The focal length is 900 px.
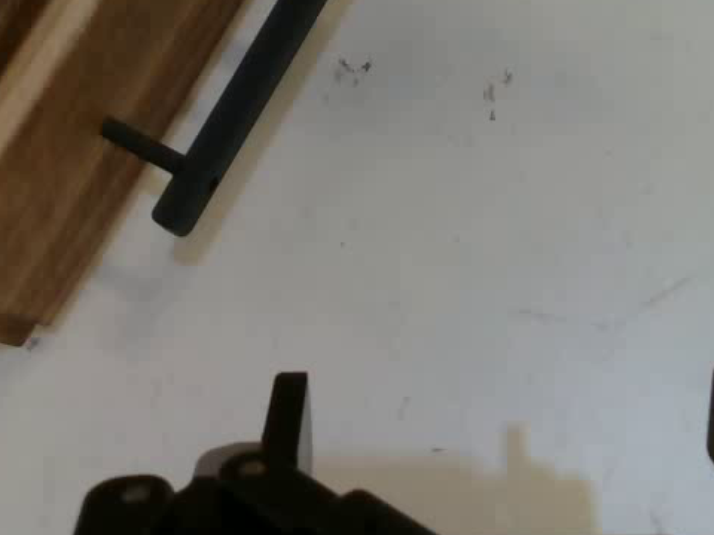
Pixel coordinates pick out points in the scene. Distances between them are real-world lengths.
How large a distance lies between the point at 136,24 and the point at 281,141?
0.328ft

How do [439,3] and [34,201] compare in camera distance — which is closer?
[34,201]

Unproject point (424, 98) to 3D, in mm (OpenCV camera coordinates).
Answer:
(33, -84, 442)

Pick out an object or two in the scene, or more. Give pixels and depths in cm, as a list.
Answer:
- handle [268, 64]: 38.3 cm

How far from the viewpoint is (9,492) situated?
43.2cm

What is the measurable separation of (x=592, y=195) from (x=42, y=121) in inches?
9.59

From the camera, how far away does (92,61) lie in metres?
0.361

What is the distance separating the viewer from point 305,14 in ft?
1.271

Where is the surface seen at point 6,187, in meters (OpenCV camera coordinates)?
(-0.138, -0.031, 0.352)

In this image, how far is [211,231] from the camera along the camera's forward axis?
445 mm

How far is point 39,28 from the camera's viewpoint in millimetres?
340

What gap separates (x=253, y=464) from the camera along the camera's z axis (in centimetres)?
12.9

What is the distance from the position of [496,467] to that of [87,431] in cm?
19.3

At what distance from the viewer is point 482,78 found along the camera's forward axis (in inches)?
17.32

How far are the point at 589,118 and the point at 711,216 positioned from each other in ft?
0.232

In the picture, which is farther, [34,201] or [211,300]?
[211,300]

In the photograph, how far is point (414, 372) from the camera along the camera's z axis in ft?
1.361
